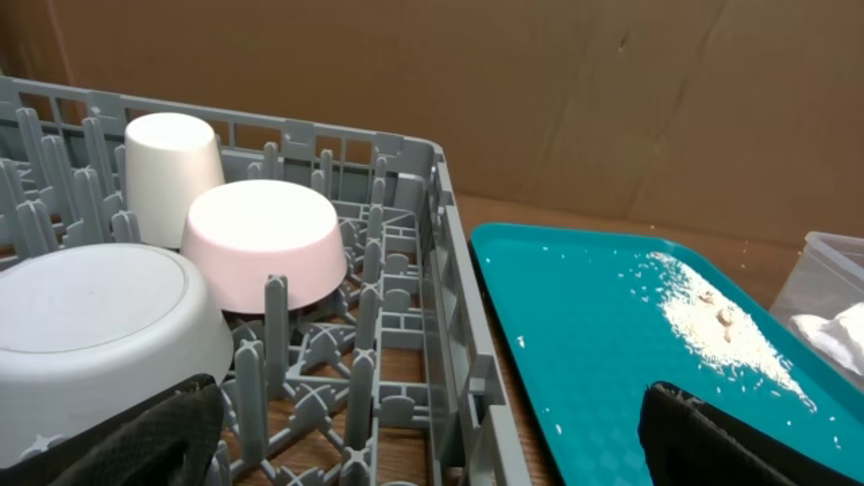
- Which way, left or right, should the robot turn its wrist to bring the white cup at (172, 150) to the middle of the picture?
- Left
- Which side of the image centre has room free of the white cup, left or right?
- Right
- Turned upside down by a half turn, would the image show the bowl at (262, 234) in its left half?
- No
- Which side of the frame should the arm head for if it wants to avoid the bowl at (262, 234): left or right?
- Right
